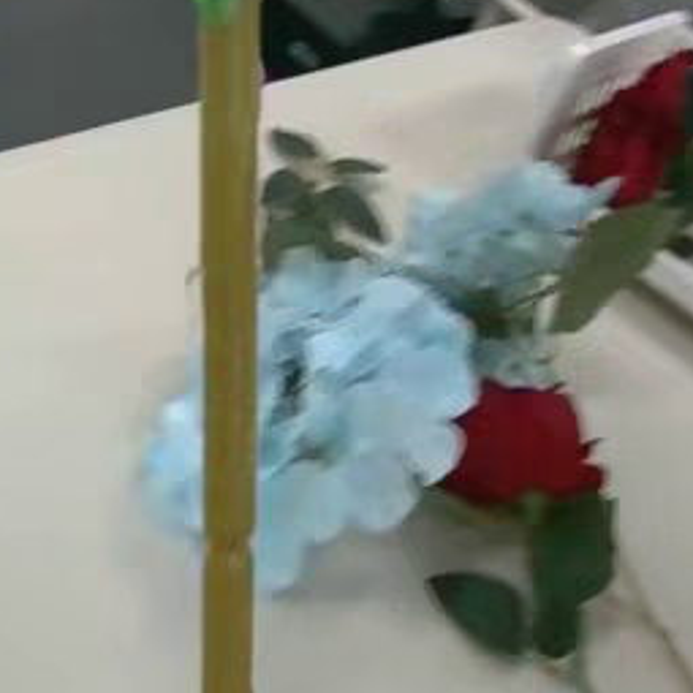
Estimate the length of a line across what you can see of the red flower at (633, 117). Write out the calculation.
Actual size ~ 6.8 cm
Edge pixels: (606, 102), (682, 144)
Size in the image = sqrt((682 - 606)**2 + (144 - 102)**2) = 87 px
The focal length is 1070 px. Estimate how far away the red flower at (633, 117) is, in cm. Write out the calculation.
Distance from the camera = focal length * actual size / size in the image = 1070 * 6.8 / 87 = 83.6 cm
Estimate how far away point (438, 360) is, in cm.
46.7
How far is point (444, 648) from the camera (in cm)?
49.5
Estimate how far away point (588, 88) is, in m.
0.84
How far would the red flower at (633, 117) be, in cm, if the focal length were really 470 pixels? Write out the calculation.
Distance from the camera = focal length * actual size / size in the image = 470 * 6.8 / 87 = 36.7 cm
